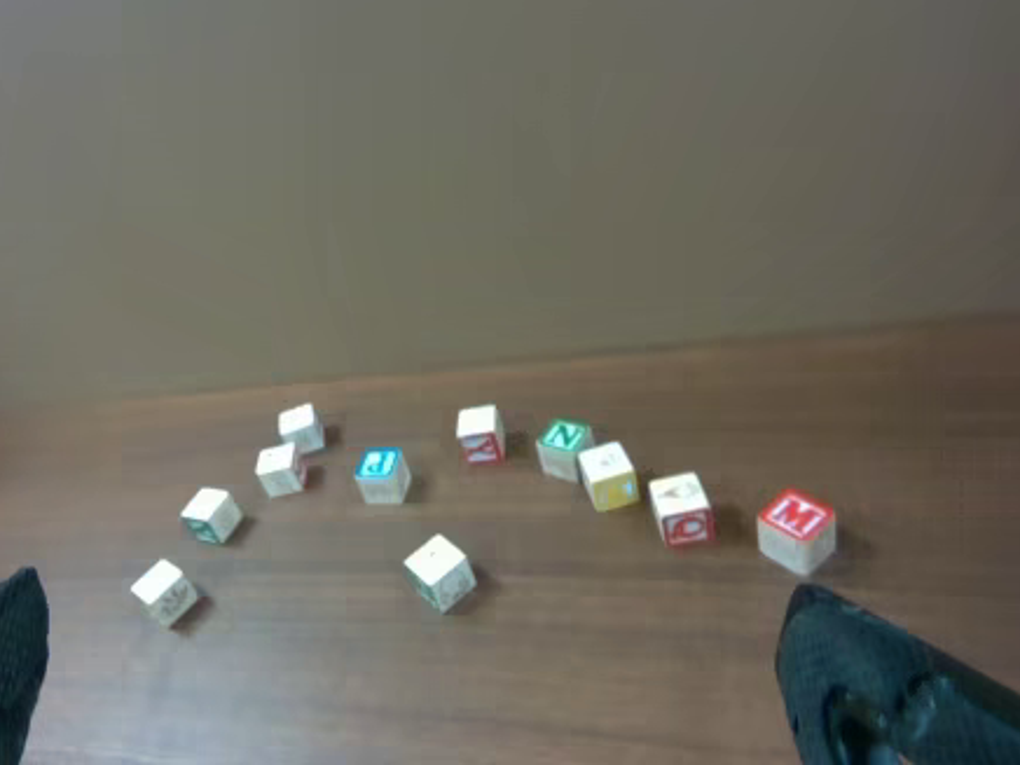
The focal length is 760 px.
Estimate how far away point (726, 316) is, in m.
0.607
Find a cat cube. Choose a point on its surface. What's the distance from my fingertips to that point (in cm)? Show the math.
Where the fingertips would meet: pixel (411, 620), depth ≈ 9.5 cm
Cat cube: pixel (798, 520), depth ≈ 42.5 cm
Forward = object depth − fingertip depth = 42.5 − 9.5 = 33.0 cm
Right of the fingertips ≈ 21.7 cm
Down from the fingertips ≈ 6.6 cm
Total distance = √(forward² + right² + down²) = √(33.0² + 21.7² + 6.6²) = 40.0 cm
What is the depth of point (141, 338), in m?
0.785
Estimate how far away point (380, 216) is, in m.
0.630
